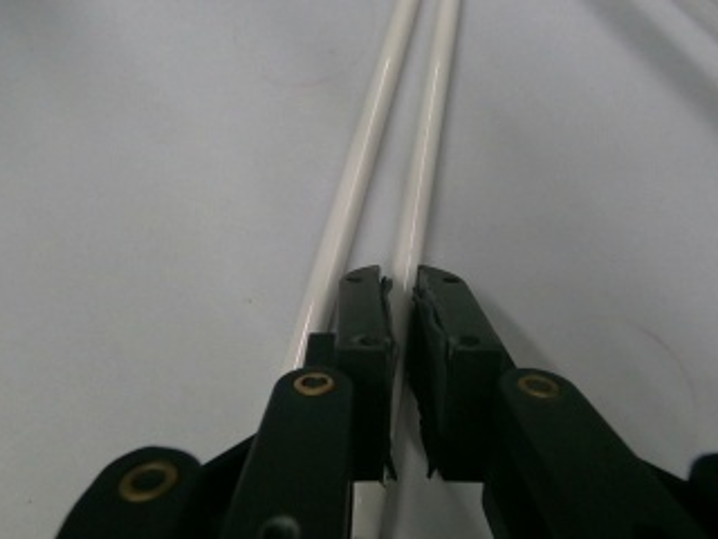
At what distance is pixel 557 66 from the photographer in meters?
0.12

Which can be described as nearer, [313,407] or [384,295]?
[313,407]

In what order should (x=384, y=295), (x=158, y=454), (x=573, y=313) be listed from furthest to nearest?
(x=573, y=313)
(x=384, y=295)
(x=158, y=454)

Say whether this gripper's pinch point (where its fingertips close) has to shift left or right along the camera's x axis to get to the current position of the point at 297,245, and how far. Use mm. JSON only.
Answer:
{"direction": "left", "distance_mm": 21}

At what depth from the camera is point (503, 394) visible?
0.214ft

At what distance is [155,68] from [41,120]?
0.114 feet

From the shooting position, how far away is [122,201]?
0.409 feet

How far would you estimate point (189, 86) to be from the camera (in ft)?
0.43

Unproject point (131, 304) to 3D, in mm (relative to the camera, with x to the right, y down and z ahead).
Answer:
(-56, 9, 118)

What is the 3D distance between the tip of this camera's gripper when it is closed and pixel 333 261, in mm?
15

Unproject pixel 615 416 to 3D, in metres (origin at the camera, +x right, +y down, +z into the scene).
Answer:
(0.055, 0.031, 0.105)

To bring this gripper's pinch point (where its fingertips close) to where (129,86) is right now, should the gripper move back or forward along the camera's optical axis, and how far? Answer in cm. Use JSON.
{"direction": "forward", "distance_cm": 2.0}

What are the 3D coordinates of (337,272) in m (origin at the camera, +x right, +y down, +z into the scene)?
(-0.005, 0.001, 0.116)

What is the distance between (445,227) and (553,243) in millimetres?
25

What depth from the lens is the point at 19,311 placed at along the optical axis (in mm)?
120

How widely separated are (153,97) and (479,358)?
0.369 feet

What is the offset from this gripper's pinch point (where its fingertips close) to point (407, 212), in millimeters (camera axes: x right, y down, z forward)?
(6, -20, 6)

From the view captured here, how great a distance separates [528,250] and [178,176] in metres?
0.09

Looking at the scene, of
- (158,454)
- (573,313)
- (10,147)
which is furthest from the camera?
(10,147)

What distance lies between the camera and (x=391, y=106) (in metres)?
0.12

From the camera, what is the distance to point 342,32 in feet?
0.43

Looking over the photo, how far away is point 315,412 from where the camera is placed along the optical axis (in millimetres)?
61

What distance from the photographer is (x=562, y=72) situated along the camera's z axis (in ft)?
0.41

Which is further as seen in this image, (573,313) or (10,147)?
(10,147)

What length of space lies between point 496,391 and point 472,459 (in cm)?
1.2

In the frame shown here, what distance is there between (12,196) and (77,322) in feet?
0.14

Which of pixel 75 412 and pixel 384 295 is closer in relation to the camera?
pixel 384 295
